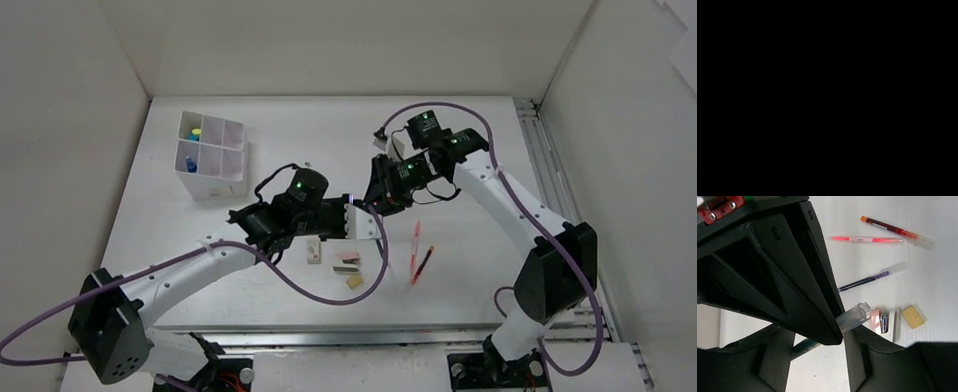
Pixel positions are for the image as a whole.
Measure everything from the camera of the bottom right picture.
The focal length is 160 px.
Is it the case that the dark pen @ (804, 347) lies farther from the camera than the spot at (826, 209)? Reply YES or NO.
NO
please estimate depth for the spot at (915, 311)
26.2 cm
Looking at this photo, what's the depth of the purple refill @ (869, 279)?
31.2 cm
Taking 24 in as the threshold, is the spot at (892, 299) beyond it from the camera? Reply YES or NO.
NO
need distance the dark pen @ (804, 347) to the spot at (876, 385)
7.2 cm
